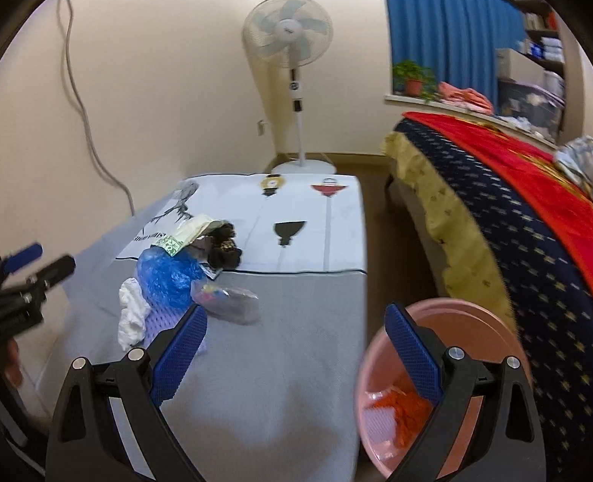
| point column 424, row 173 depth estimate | 60.1cm |
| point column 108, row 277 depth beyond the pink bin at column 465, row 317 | 8.1cm |
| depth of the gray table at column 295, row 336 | 23.9cm |
